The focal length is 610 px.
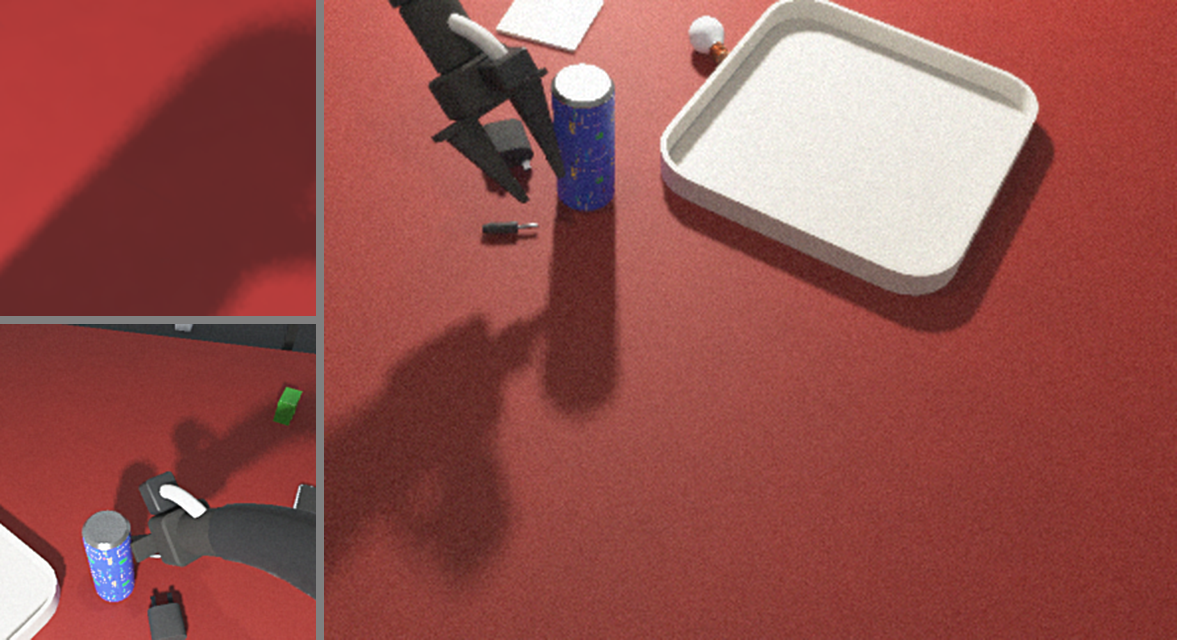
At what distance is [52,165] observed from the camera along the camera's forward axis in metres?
0.203

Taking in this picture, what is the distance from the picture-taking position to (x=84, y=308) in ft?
0.557

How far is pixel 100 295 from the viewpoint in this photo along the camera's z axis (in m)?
0.173

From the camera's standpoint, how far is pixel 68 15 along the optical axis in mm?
256

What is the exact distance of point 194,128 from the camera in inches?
8.59

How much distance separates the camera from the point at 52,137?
8.32 inches
